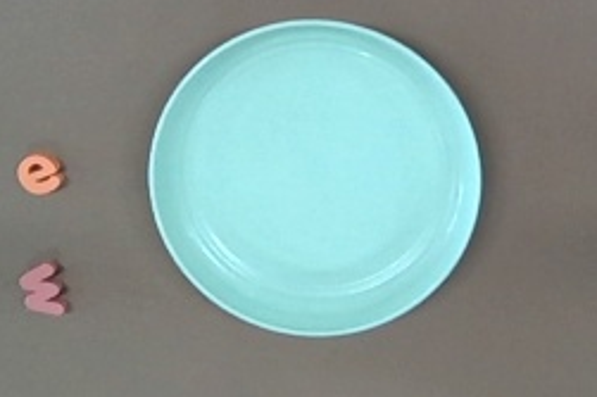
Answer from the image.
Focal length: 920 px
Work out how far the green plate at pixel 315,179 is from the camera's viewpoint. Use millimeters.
572
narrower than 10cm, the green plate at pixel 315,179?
No
